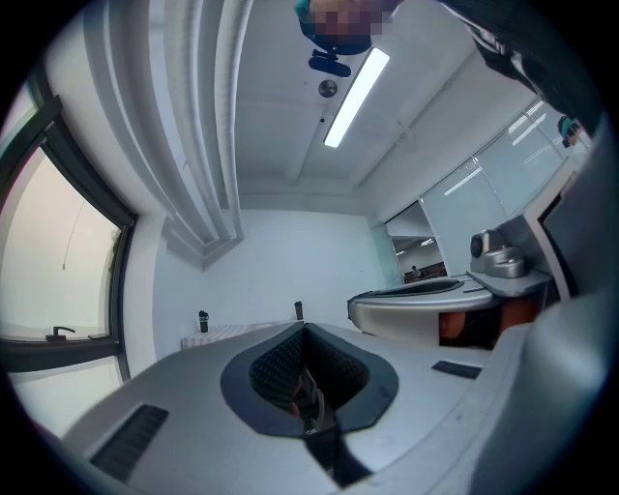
Input: What is the depth value of pixel 331,306?
Options: 6.5 feet | 1.7 feet | 12.6 feet | 3.4 feet
Output: 6.5 feet
Input: Roughly how far is pixel 290,182 from pixel 441,221 in the actual scene?
Options: 0.9 feet | 4.1 feet | 1.9 feet | 9.0 feet
Output: 9.0 feet
Input: am i right that pixel 266,129 is further from camera than pixel 290,182
Options: No | Yes
Output: No
Input: How far is pixel 441,221 from where the picture was taken?
Options: 3.0 feet | 5.9 feet
Output: 5.9 feet
Input: Depth comparison between pixel 284,128 and pixel 244,180: which is farther?
Options: pixel 244,180 | pixel 284,128
Output: pixel 244,180
